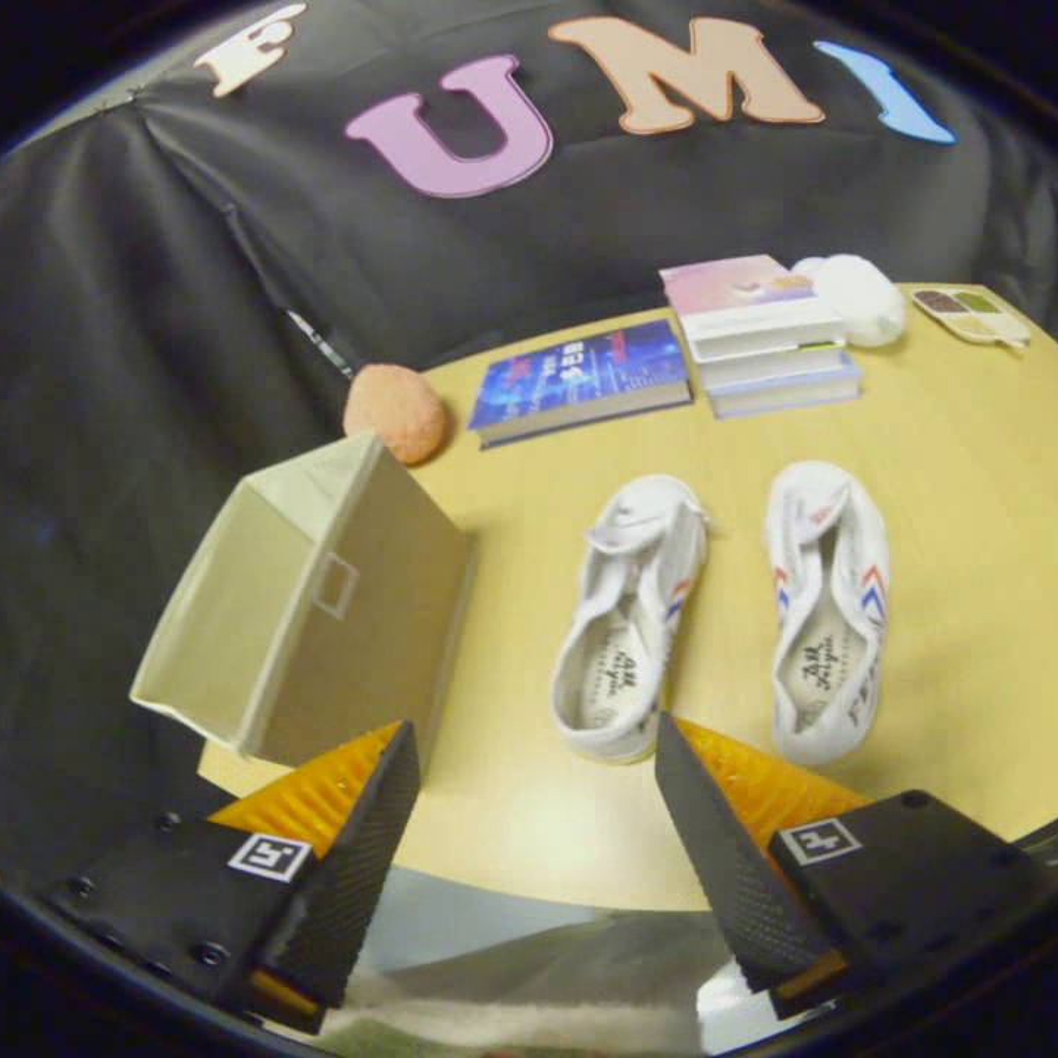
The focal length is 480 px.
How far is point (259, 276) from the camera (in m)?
0.646
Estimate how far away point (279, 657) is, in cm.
23.5
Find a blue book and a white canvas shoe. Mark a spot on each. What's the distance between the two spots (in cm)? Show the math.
Blue book: at (600, 376), depth ≈ 50.1 cm
White canvas shoe: at (645, 538), depth ≈ 28.3 cm
Offset in the image plane ≈ 21.1 cm
Depth offset = 50.1 - 28.3 = 21.8 cm
Distance = sqrt(offset in the image plane^2 + depth offset^2) = sqrt(21.1^2 + 21.8^2) = 30.3 cm
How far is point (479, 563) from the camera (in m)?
0.430
